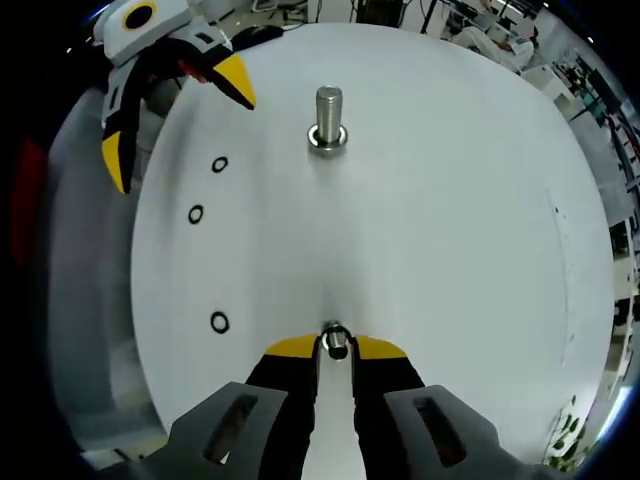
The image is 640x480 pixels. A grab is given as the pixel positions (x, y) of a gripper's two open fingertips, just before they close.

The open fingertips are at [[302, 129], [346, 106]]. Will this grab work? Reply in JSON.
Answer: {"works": true}

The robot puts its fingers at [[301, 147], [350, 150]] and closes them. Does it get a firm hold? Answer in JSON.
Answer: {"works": false, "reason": "misses"}

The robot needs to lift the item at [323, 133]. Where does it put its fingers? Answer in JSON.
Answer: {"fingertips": [[301, 125], [355, 116]]}

